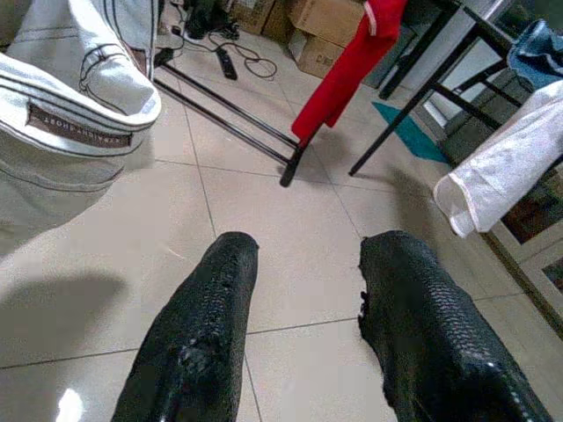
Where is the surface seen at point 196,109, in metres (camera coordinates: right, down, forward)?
(-0.307, -0.358, 1.291)

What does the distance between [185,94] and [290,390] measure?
1058mm

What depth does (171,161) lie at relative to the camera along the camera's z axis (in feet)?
3.49

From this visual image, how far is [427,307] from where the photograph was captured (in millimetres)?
63

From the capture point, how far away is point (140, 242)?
843 mm

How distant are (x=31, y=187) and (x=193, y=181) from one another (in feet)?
2.63

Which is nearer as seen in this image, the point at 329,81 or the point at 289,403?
the point at 289,403

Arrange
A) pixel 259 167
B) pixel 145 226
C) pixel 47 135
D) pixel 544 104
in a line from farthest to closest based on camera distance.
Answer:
pixel 259 167
pixel 145 226
pixel 544 104
pixel 47 135

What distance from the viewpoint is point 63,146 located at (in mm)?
232

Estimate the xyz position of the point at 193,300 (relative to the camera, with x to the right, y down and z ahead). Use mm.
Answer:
(-16, 17, 65)

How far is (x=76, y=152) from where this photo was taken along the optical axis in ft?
0.78

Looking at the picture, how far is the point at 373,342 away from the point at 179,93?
4.381 ft

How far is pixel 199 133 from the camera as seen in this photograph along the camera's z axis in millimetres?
1217

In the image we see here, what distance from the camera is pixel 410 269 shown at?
73 mm

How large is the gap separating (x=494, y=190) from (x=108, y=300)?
76.0 centimetres

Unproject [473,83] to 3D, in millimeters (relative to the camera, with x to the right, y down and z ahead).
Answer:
(591, -384, 1087)

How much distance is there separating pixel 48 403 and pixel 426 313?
2.405 feet

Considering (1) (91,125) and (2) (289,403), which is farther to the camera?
(2) (289,403)

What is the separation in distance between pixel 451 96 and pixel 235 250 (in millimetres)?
1327

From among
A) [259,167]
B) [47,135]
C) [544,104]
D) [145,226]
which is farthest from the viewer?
[259,167]

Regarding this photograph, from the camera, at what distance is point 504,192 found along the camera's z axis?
23.46 inches

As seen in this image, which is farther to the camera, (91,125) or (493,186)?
(493,186)

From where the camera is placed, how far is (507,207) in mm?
612
